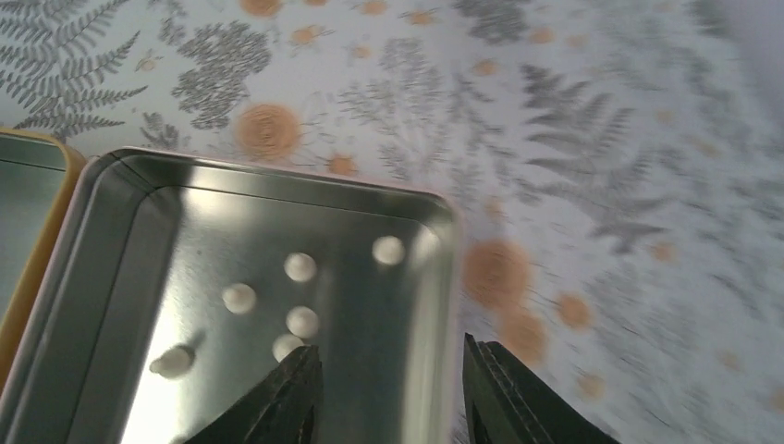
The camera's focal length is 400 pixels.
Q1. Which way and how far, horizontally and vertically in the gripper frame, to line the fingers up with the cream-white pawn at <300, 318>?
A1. 56 mm left and 69 mm down

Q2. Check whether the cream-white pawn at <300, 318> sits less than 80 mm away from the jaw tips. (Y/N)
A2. N

